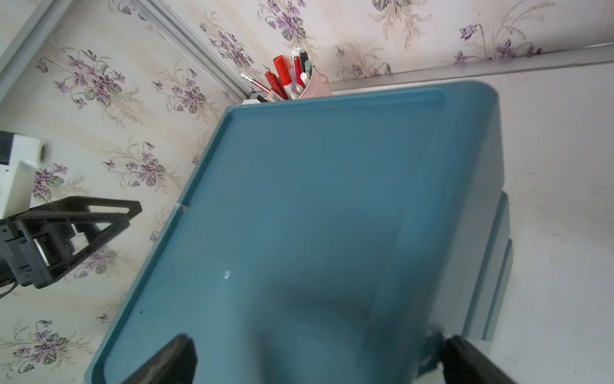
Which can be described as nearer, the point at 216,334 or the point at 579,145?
the point at 216,334

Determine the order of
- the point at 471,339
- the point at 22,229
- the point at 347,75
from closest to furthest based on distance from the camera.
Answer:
the point at 471,339
the point at 22,229
the point at 347,75

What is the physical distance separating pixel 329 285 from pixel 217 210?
0.10 meters

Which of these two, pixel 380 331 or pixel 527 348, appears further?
pixel 527 348

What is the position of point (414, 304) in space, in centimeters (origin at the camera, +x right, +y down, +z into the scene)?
(3.3, 3.2, 7.6)

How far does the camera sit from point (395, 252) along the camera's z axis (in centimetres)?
8.5

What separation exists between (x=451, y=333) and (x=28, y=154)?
0.39m

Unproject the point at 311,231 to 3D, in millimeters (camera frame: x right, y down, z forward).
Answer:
(2, 17, 117)

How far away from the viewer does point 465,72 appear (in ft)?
1.29

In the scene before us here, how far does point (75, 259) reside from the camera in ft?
0.87

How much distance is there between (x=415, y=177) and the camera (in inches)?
3.87

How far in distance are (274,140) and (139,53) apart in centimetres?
67.5

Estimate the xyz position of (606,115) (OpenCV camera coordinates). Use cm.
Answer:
(29.0, -6.8, 24.5)

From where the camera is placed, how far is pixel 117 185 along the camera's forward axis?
647mm

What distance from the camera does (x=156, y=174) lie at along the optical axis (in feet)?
2.30

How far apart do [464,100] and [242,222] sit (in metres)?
0.12

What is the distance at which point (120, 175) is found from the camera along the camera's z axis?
25.57 inches

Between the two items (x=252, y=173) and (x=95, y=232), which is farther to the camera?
(x=95, y=232)

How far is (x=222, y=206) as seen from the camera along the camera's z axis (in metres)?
0.17

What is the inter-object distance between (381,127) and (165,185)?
2.410 feet

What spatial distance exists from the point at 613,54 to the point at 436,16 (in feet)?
0.66

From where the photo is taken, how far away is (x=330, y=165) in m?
0.13

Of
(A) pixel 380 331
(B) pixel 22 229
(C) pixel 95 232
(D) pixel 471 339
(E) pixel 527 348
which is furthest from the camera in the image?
(C) pixel 95 232
